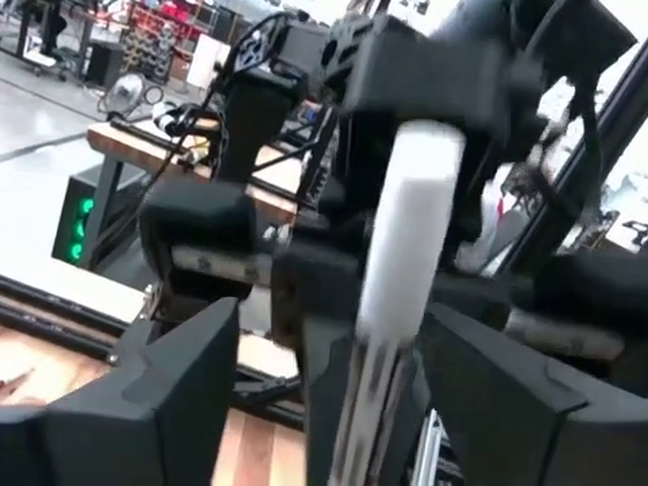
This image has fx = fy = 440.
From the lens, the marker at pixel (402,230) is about 8.9 cm away.
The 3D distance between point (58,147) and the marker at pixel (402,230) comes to 374.0 cm.
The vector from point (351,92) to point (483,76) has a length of 3.8 cm.
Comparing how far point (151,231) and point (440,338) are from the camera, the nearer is point (440,338).
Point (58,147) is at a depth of 315.9 cm.
